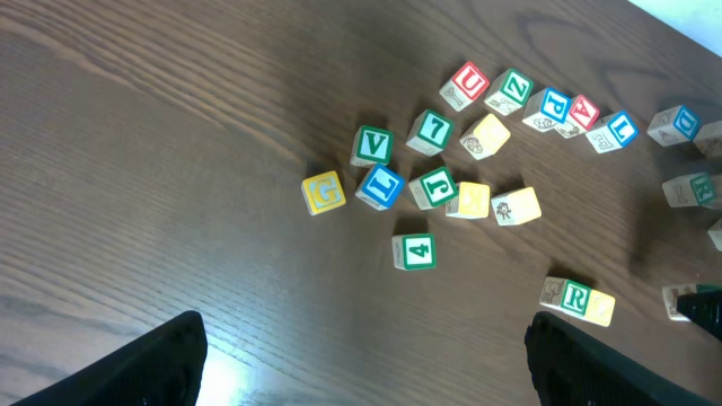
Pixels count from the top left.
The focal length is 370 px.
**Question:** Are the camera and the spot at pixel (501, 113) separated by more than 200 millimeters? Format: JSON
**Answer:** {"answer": true}

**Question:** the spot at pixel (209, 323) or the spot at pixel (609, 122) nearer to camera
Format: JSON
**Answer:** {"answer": "spot at pixel (209, 323)"}

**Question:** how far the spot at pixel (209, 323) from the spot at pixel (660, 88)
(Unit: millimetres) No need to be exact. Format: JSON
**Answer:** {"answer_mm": 562}

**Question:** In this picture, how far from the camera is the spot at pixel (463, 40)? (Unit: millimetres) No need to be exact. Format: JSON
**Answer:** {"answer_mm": 389}

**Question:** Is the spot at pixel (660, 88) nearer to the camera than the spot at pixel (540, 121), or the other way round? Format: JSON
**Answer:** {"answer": "spot at pixel (540, 121)"}

